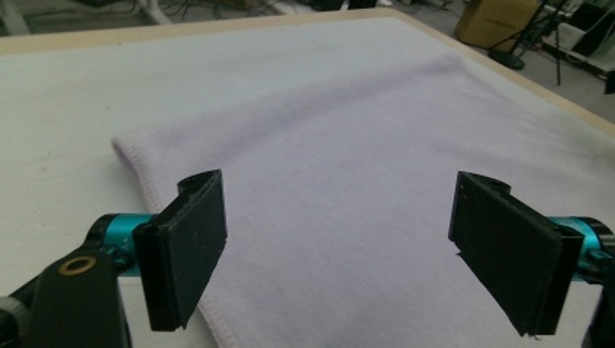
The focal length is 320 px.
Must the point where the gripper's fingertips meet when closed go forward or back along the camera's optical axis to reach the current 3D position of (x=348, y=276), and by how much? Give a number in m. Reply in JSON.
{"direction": "forward", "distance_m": 0.051}

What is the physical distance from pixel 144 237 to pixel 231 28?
358 mm

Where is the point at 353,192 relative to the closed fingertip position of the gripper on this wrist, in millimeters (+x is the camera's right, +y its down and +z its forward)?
(20, 4, 93)

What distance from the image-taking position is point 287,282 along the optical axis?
0.156 m

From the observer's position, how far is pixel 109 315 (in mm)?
48

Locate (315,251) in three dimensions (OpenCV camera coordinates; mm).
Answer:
(4, 42, 170)

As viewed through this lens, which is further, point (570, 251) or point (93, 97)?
point (93, 97)

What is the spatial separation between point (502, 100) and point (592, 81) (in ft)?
9.477

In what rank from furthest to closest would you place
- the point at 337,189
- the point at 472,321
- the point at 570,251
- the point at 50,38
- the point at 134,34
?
the point at 134,34 > the point at 50,38 > the point at 337,189 > the point at 472,321 > the point at 570,251

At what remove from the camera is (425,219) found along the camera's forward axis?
0.202 meters

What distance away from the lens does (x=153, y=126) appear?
21.1cm

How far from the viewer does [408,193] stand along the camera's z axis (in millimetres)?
217

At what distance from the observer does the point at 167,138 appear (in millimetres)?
208

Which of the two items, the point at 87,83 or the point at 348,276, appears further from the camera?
the point at 87,83

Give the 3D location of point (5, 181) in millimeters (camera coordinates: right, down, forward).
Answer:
(-157, 4, 163)

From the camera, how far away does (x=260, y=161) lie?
0.689 feet

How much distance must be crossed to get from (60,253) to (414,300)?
172 millimetres

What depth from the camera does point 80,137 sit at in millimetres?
194

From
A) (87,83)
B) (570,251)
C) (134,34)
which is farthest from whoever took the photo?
(134,34)

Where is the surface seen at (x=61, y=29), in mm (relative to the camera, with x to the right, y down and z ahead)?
(-1154, -677, 1464)

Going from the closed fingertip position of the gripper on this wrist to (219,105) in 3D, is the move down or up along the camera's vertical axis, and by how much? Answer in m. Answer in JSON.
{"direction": "up", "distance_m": 0.061}

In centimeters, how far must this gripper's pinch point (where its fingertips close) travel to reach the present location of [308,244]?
6.8

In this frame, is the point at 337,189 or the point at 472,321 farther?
the point at 337,189

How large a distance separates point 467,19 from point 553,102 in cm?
240.9

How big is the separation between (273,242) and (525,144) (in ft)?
0.871

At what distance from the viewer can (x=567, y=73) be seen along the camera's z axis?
2.417m

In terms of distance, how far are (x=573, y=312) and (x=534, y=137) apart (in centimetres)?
19.0
